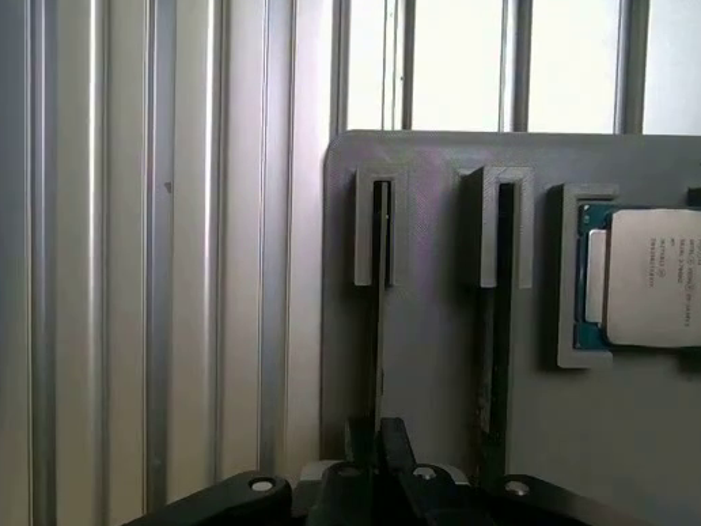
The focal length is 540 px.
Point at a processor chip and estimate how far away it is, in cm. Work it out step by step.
Location: (670, 254)
Edges: (664, 347), (671, 210)
Apparent size = √((671 - 664)² + (347 - 210)²) = 137 px
True size ≈ 4.2 cm
Depth = focal length × true size / apparent size = 540 × 4.2 / 137 = 16.6 cm
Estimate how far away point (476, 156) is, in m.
0.17
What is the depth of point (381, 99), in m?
0.18
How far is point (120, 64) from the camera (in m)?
0.18
